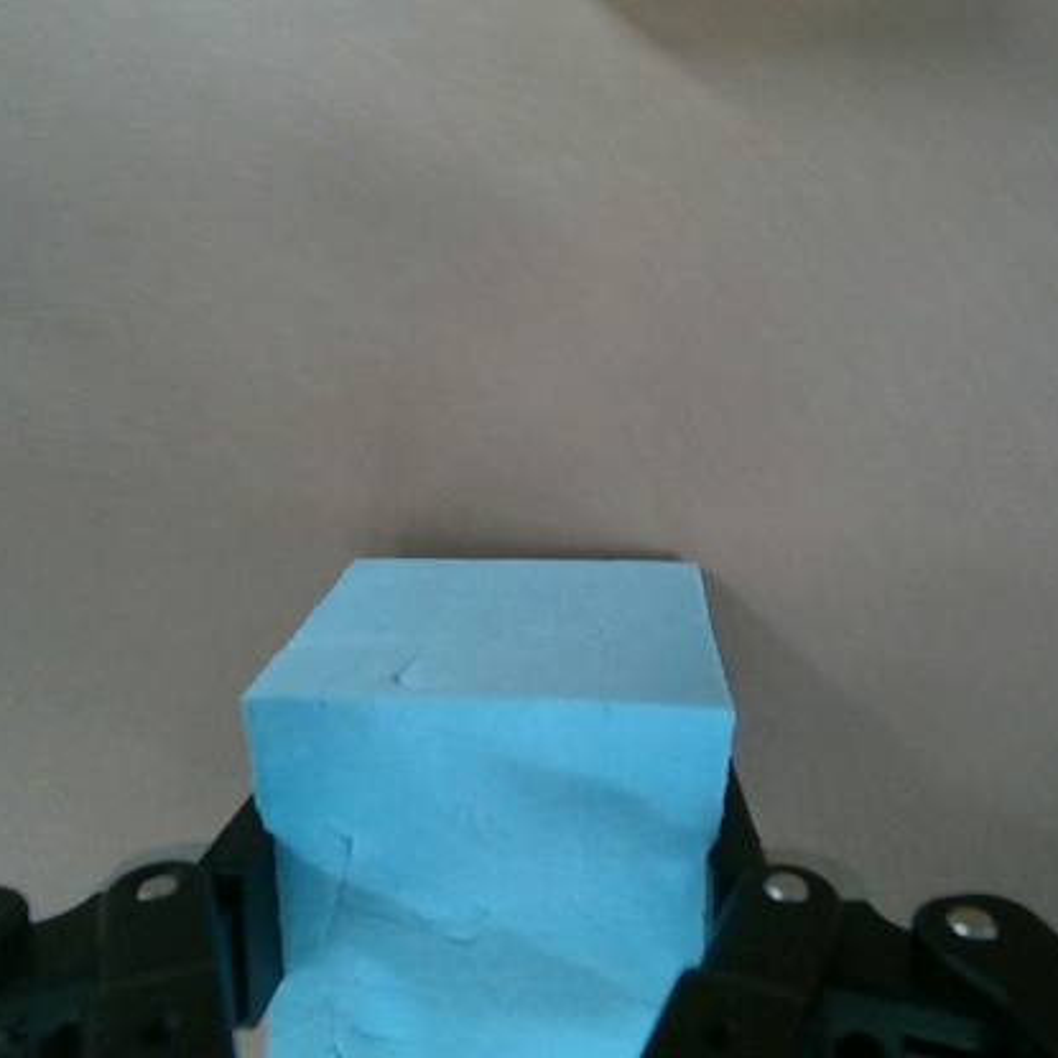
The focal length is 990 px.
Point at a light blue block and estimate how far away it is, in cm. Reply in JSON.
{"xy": [493, 740], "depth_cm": 11.9}
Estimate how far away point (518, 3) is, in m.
0.17
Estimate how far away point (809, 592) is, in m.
0.18
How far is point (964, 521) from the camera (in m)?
0.18
